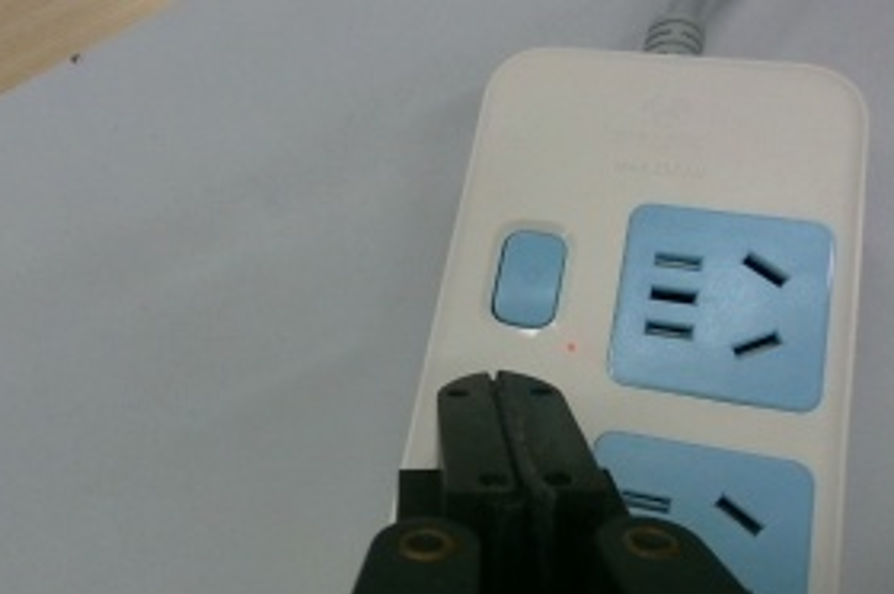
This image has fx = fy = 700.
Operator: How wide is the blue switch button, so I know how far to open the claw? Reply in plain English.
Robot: I'd estimate 1.1 centimetres.
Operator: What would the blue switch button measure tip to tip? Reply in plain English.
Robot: That's around 1.8 centimetres.
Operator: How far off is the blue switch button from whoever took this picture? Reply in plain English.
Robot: I'd estimate 12.5 centimetres.
